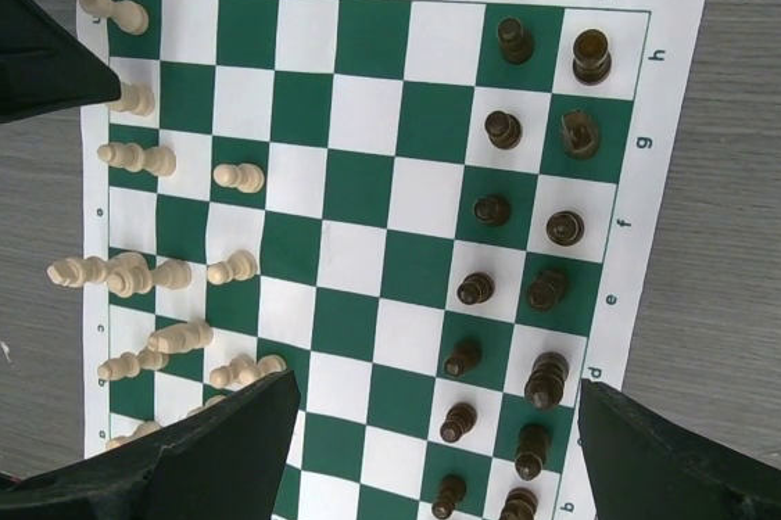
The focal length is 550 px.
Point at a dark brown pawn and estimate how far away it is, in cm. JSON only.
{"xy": [591, 65], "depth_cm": 22.3}
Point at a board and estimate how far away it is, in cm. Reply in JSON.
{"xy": [357, 97], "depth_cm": 27.7}
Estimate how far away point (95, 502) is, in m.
0.065
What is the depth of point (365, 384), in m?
0.304
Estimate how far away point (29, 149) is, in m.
0.343
